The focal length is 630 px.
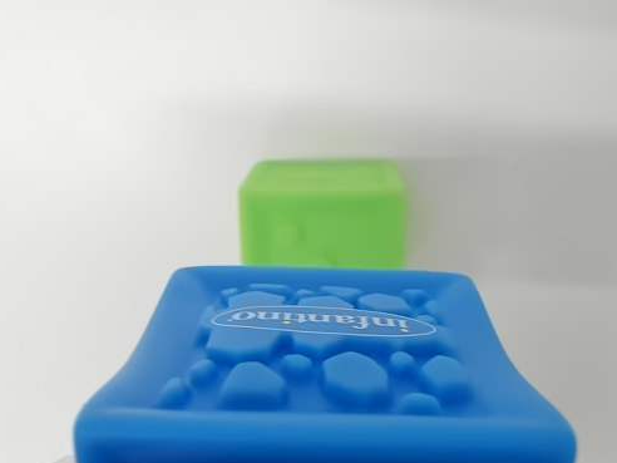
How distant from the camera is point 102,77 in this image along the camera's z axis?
25.0 cm

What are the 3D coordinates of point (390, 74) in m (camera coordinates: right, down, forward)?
(0.032, -0.060, 0.245)

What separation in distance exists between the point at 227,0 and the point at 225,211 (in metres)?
0.080

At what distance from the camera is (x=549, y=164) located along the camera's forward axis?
0.251 m

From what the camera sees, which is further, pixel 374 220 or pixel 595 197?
pixel 595 197

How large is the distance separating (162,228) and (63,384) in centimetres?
8.6

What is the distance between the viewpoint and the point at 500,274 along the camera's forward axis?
26.3 centimetres

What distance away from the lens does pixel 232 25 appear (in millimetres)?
243

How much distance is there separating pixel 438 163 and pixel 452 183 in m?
0.010

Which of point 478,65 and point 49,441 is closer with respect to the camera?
point 478,65

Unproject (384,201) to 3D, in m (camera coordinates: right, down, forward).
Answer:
(0.025, -0.010, 0.205)

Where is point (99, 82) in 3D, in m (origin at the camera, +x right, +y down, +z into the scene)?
(-0.080, -0.057, 0.250)

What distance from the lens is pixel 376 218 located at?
0.206 m

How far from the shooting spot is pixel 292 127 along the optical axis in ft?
0.825

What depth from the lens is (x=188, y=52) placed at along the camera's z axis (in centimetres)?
24.6

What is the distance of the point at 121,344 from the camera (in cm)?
27.7

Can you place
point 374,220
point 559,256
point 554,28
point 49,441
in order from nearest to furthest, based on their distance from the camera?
point 374,220
point 554,28
point 559,256
point 49,441

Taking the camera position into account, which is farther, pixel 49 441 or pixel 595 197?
pixel 49 441

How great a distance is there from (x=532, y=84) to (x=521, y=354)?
0.371 ft

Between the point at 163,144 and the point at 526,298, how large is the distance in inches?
6.37

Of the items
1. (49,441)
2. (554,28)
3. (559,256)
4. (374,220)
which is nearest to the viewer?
(374,220)

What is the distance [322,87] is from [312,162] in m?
0.029

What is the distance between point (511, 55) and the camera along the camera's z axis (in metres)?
0.242
